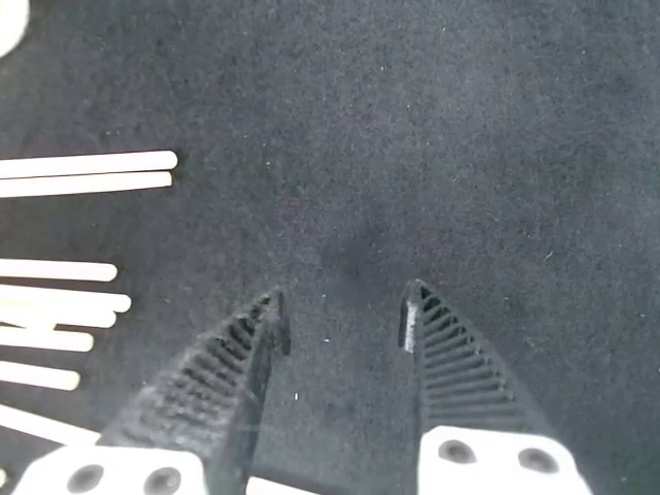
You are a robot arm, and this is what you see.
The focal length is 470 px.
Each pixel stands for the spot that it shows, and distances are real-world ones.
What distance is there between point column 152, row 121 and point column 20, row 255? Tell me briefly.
approx 2.5 inches

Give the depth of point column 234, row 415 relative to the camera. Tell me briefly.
The depth is 3.5 inches.

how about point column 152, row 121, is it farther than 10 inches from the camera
No

